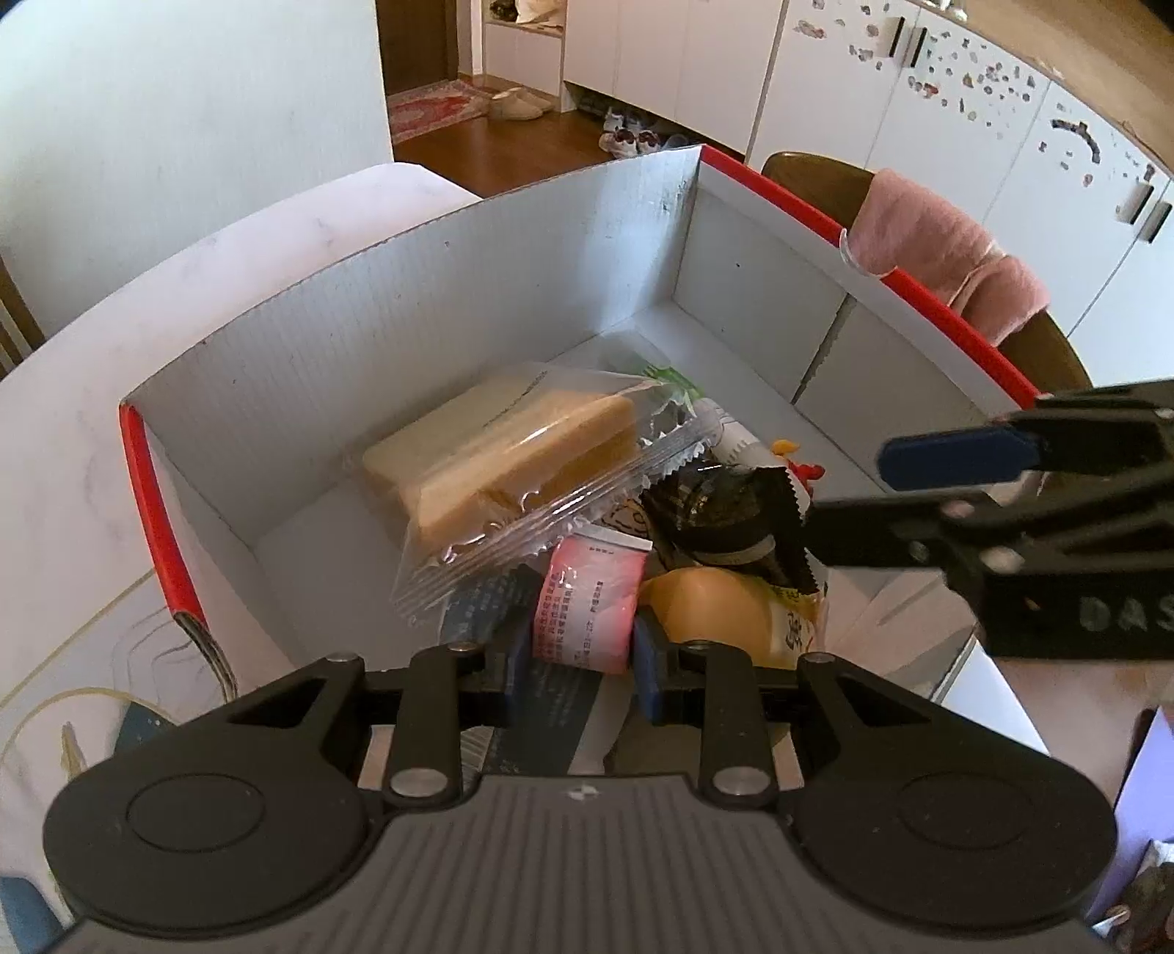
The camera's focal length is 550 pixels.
the pink packet longest visible dimension (cm): 4.2
the pink packet real width (cm): 2.6
the pink packet distance from lens (cm): 14.4
the yellow pouch or the red-edged white box farther away: red-edged white box
